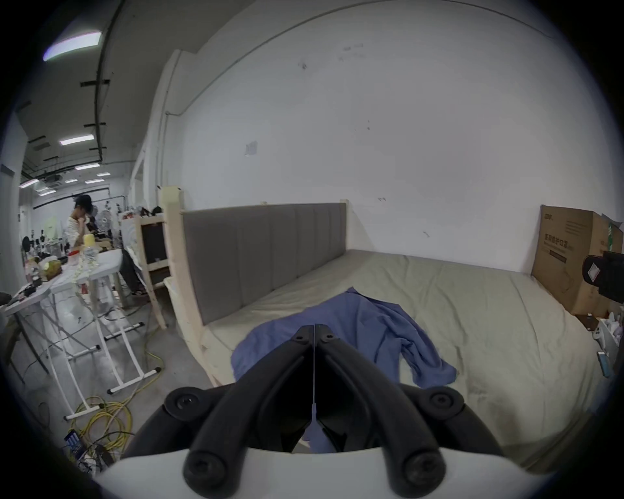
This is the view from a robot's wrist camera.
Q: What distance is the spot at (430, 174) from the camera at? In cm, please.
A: Close to 100.2 cm.
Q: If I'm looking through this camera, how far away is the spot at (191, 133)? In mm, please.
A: Estimated at 2420 mm.
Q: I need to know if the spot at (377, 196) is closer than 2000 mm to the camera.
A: Yes.
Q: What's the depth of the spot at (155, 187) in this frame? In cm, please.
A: Roughly 266.5 cm.
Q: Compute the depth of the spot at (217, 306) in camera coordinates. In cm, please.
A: Estimated at 52.6 cm.
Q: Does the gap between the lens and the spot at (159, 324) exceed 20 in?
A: Yes.
